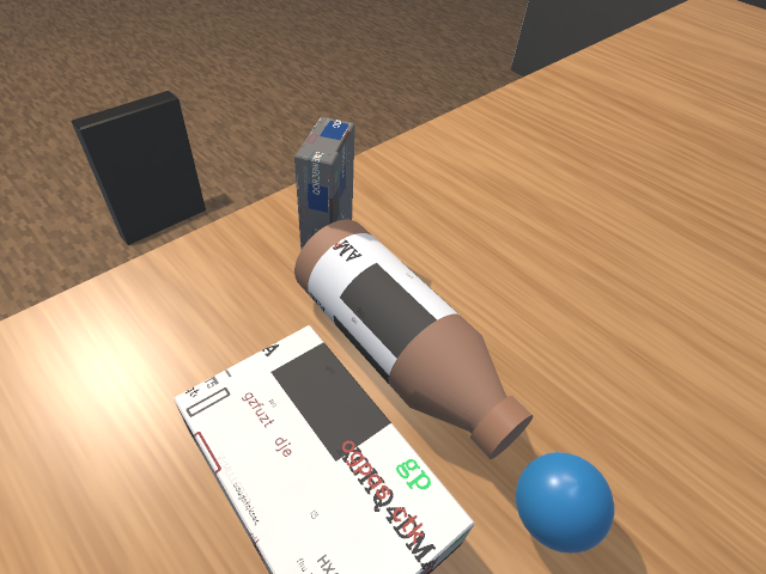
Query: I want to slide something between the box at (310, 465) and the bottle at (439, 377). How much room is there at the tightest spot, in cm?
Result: 1.6 centimetres
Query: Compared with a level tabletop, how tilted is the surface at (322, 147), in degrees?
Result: 0 deg
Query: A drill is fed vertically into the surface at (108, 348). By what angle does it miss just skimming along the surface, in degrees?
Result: 90 deg
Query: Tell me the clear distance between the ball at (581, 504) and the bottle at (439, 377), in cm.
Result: 1.3 centimetres
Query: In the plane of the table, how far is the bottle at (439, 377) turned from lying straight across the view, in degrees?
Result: 51 deg
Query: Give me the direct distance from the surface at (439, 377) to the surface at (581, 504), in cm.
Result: 8.0 centimetres
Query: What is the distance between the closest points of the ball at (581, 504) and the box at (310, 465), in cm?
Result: 2.6 centimetres
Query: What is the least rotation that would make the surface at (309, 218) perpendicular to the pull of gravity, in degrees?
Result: 90 deg
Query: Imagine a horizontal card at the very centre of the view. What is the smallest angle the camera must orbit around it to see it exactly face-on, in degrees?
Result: 42 deg
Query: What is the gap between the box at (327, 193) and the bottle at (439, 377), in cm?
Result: 0.8 centimetres
